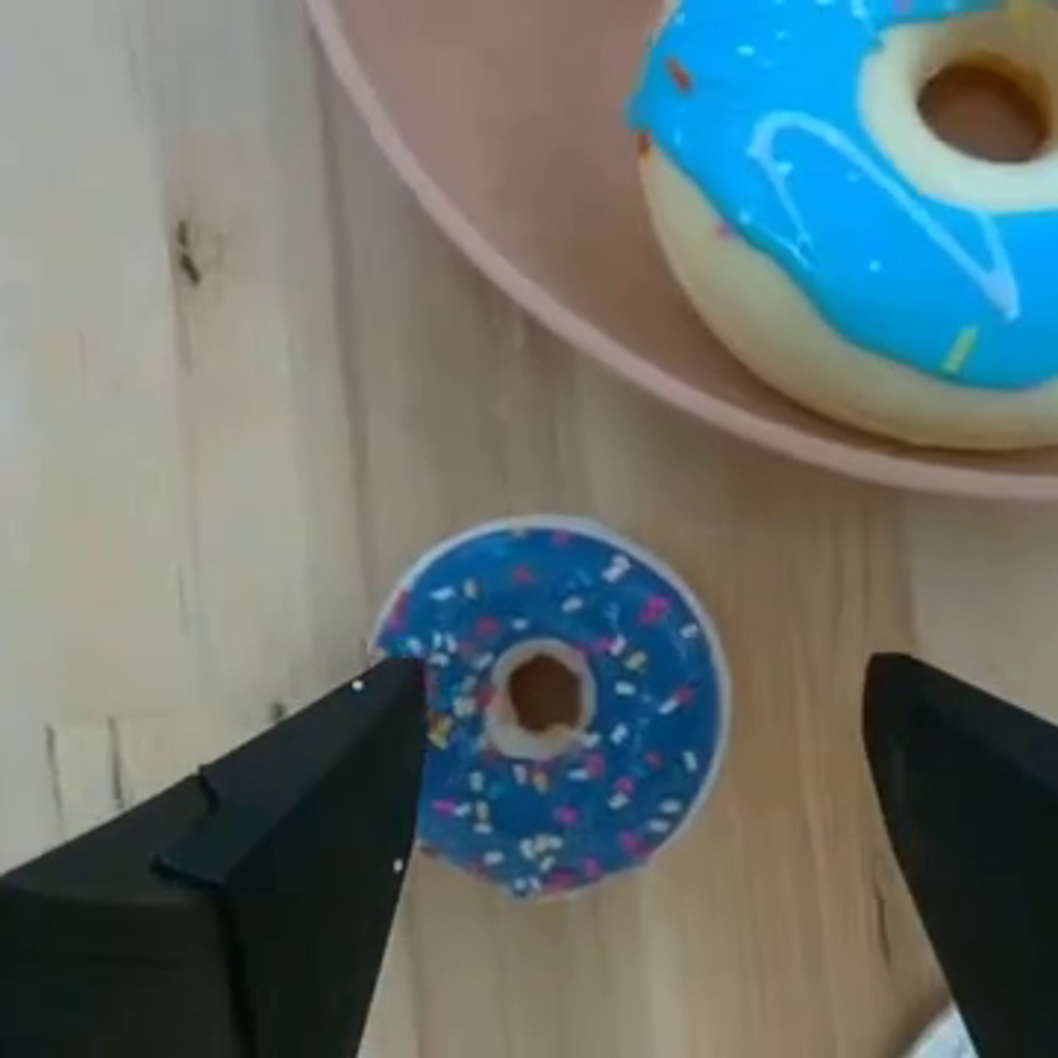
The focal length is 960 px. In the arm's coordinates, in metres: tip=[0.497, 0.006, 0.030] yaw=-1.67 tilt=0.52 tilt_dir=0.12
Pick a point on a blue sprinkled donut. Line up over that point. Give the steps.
Blue sprinkled donut: at (553, 803)
Where the gripper would land: (655, 706)
Gap right in the image ~ -0.013 m
Gap up in the image ~ -0.012 m
Image right, in the arm's axes = (cos(yaw), sin(yaw)) = (cos(-1.67), sin(-1.67)) = (-0.099, -0.995)
Image up, in the arm's axes = (-sin(yaw), cos(yaw)) = (0.995, -0.099)
Move = gap right * image right + gap up * image up = -0.013 * (-0.099, -0.995) + (-0.012) * (0.995, -0.099) = (-0.011, 0.014) m
Target = tip + move = (0.497, 0.006) + (-0.011, 0.014) = (0.486, 0.020) m
Distance to move = sqrt((-0.011)**2 + 0.014**2) = 0.018 m
Lined up before moving (within 0.02 m)? 0.018 < 0.02, so yes
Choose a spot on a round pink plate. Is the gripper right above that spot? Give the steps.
Round pink plate: at (489, 83)
Where the gripper would land: (655, 706)
Gap right in the image ~ -0.021 m
Gap up in the image ~ 0.083 m
Image right, in the arm's axes = (cos(yaw), sin(yaw)) = (cos(-1.67), sin(-1.67)) = (-0.099, -0.995)
Image up, in the arm's axes = (-sin(yaw), cos(yaw)) = (0.995, -0.099)
Move = gap right * image right + gap up * image up = -0.021 * (-0.099, -0.995) + 0.083 * (0.995, -0.099) = (0.085, 0.013) m
Target = tip + move = (0.497, 0.006) + (0.085, 0.013) = (0.582, 0.019) m
Distance to move = sqrt(0.085**2 + 0.013**2) = 0.086 m
Lined up (within 0.02 m)? 0.086 >= 0.02, so no
